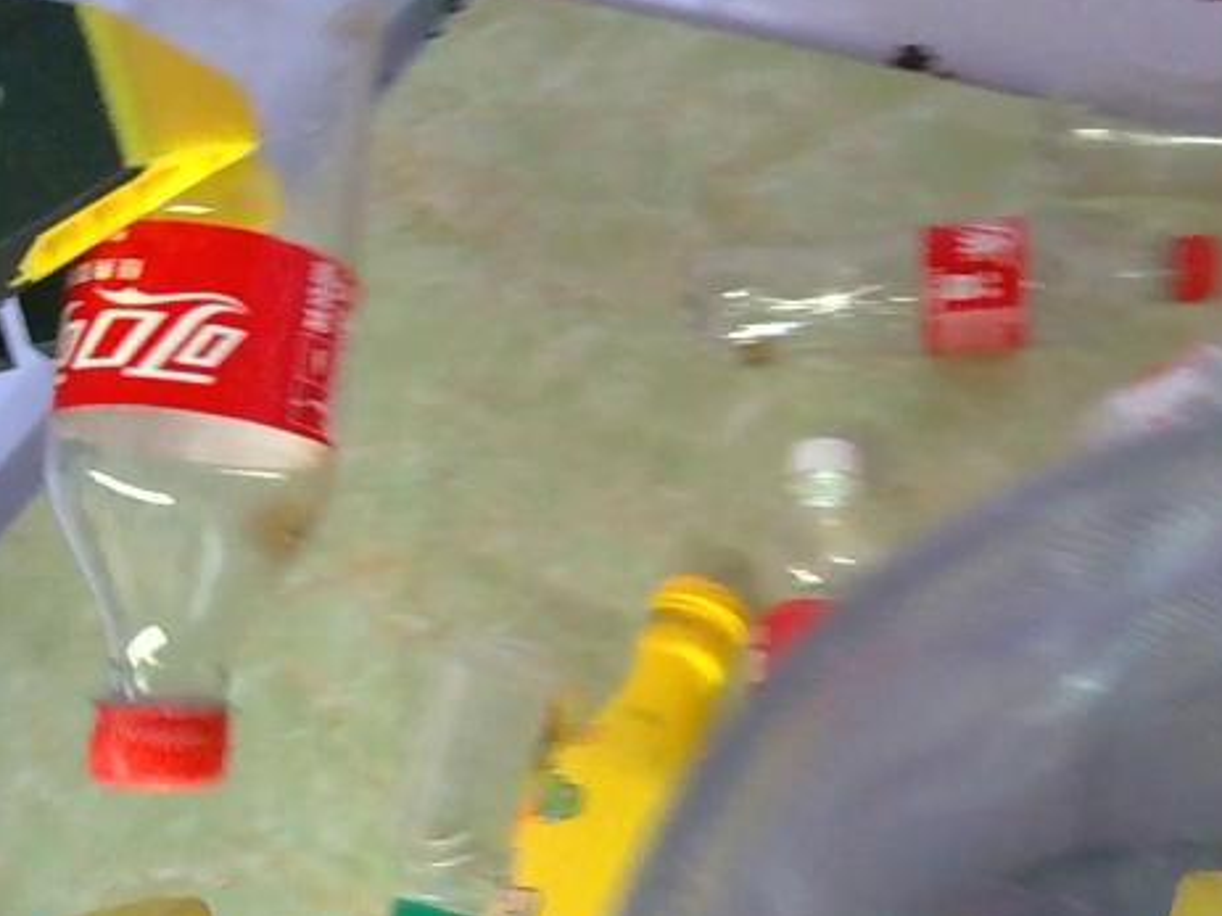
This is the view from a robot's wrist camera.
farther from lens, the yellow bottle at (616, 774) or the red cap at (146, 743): the yellow bottle
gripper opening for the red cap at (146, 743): 0.7 inches
